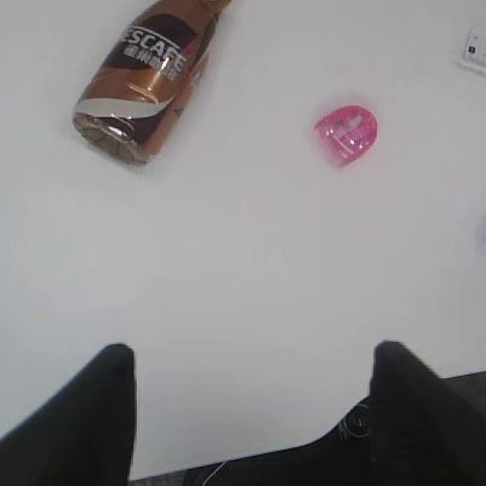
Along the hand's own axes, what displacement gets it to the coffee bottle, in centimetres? In the end effector's own frame, reaching the coffee bottle takes a move of 5.9 centimetres to the left, 3.6 centimetres up and 27.3 centimetres forward.
